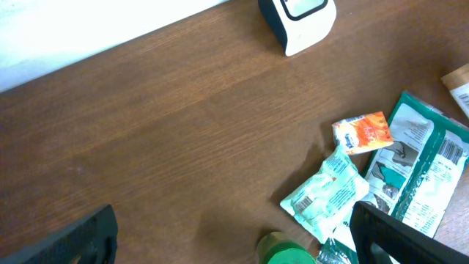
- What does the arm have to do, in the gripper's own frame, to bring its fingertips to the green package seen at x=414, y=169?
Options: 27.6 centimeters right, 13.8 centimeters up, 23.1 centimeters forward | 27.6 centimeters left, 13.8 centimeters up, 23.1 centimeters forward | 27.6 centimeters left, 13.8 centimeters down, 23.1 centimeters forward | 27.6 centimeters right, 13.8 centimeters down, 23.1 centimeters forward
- 27.6 centimeters right, 13.8 centimeters down, 23.1 centimeters forward
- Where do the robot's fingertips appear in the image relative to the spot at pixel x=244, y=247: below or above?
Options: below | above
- above
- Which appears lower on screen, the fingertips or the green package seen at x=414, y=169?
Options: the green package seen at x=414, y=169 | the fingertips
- the fingertips
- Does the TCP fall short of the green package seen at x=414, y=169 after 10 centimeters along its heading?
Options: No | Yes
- Yes
